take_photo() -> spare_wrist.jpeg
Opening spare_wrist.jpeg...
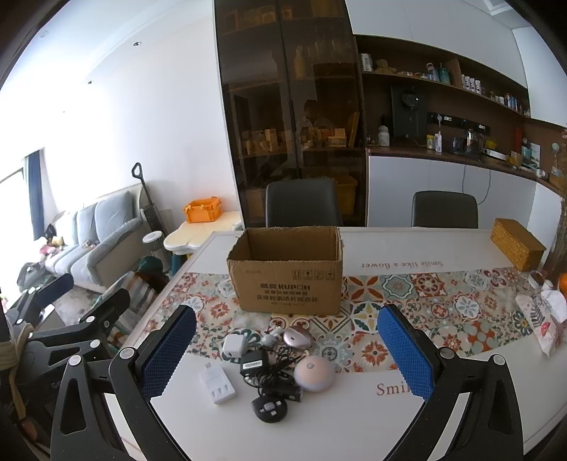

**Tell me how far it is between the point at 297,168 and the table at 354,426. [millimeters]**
1384 mm

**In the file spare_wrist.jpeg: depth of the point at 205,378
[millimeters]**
336 mm

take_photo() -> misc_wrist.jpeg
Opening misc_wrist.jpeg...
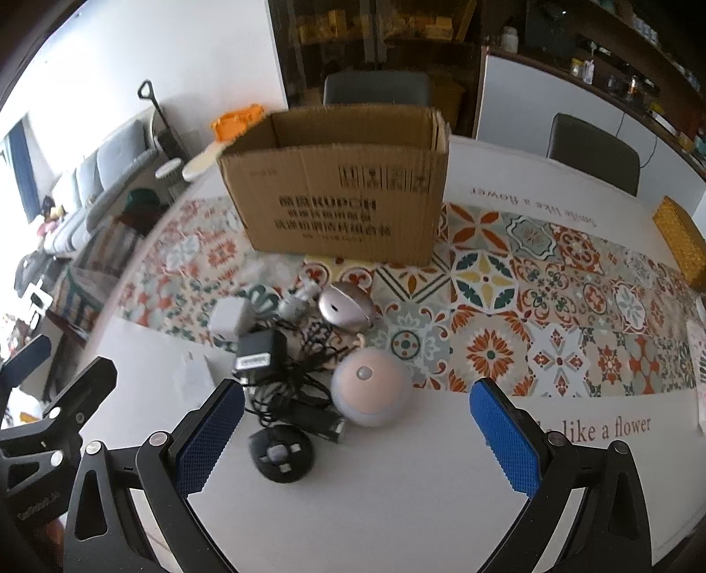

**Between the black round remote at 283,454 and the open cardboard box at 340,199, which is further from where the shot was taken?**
The open cardboard box

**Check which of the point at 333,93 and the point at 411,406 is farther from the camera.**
The point at 333,93

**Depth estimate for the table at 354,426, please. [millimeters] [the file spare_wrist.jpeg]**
249 mm

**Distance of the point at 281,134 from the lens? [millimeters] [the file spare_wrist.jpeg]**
1254 mm

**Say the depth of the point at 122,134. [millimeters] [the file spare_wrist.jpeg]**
1640 mm

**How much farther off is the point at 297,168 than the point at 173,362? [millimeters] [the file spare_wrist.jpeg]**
1303 mm

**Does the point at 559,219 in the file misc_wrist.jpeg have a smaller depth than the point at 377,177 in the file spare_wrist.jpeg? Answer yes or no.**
Yes

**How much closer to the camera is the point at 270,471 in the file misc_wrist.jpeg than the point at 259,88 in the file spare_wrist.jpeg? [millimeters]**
898 mm

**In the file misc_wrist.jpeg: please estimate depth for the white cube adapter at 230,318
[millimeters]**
264 mm

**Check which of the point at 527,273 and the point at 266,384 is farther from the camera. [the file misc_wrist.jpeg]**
The point at 527,273

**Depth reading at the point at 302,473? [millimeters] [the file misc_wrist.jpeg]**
191 mm

